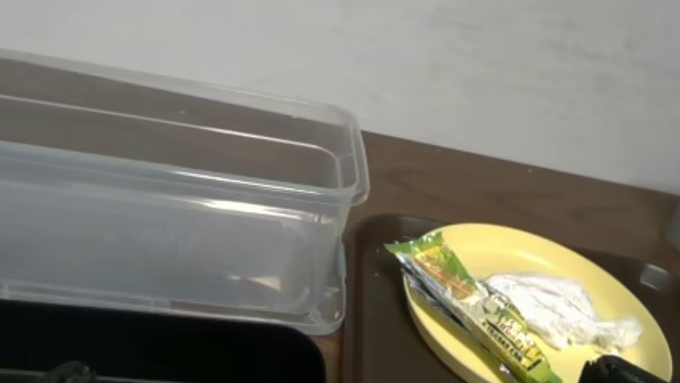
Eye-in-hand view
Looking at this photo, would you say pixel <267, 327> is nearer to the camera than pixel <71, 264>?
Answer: Yep.
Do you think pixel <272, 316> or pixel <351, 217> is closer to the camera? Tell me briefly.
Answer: Pixel <272, 316> is closer to the camera.
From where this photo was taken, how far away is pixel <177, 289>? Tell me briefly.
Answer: That's 32 cm.
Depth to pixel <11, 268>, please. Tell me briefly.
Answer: Pixel <11, 268> sits about 32 cm away.
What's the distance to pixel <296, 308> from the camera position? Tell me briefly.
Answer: It's roughly 33 cm from the lens.
